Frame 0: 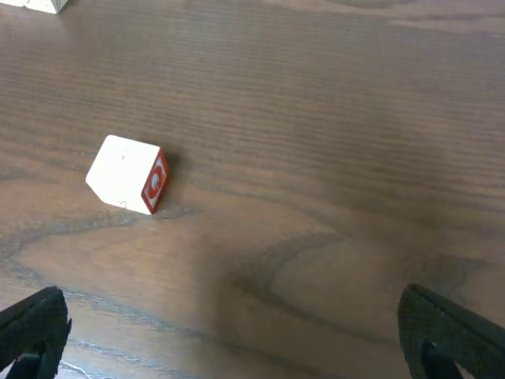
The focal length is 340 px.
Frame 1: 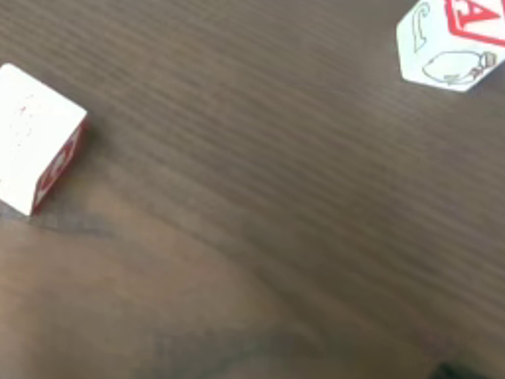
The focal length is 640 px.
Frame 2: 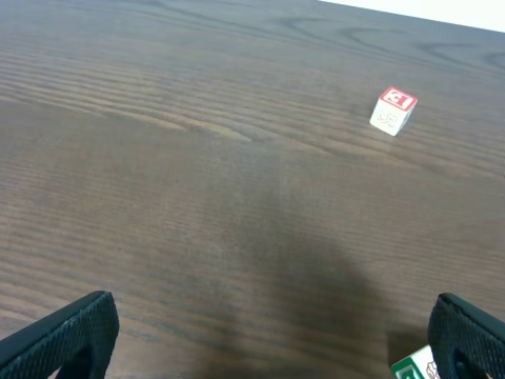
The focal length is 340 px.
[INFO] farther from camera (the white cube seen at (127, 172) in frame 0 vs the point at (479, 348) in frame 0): white cube seen at (127, 172) in frame 0
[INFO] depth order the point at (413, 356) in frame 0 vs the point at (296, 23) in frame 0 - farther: point at (296, 23) in frame 0
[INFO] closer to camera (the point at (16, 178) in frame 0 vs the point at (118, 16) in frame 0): point at (16, 178) in frame 0
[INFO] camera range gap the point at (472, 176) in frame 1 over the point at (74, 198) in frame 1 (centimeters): 6.8
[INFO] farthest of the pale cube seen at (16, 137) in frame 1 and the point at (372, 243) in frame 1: point at (372, 243) in frame 1
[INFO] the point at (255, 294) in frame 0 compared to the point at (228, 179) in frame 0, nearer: point at (255, 294) in frame 0
